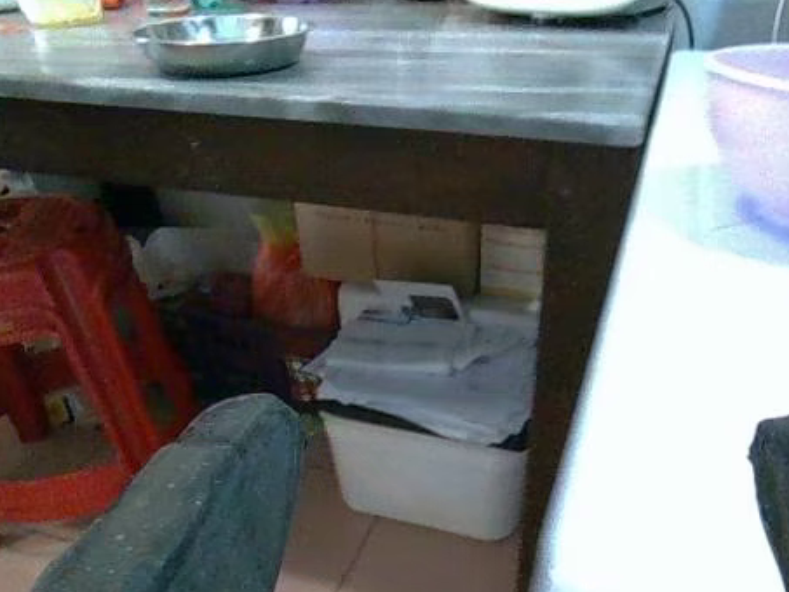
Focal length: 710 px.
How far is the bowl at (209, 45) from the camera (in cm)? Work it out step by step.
Real size ≈ 13.3 cm
Opposite edges: (141, 45), (302, 45)
Size in the image = 302 - 141 = 161 px
Distance from the camera = focal length * real size / size in the image = 710 * 13.3 / 161 = 58.7 cm
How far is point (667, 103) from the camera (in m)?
0.535
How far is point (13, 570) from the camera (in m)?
1.085
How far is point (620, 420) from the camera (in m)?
0.207
